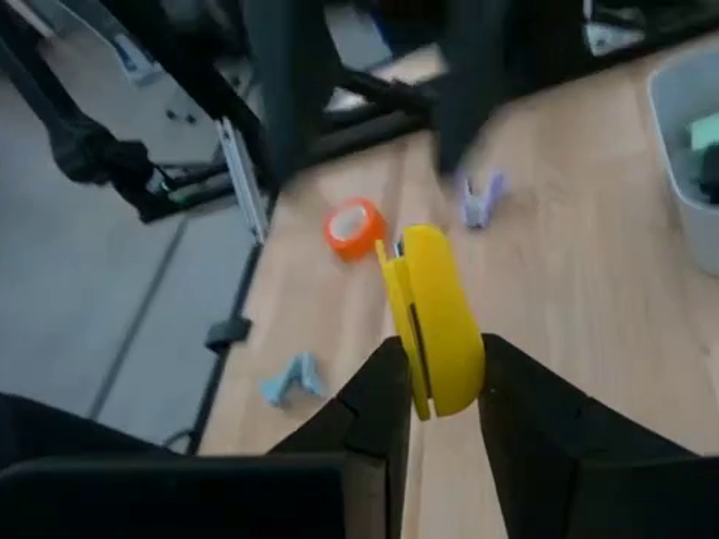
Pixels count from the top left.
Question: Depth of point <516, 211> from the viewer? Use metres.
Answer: 0.422 m

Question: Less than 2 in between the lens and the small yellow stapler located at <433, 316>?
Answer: nope

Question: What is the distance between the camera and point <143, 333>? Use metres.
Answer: 2.344 m

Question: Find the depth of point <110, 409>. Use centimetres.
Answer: 213.2 cm

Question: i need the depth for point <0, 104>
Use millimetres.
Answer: 5104 mm

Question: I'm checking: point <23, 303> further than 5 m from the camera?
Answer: nope

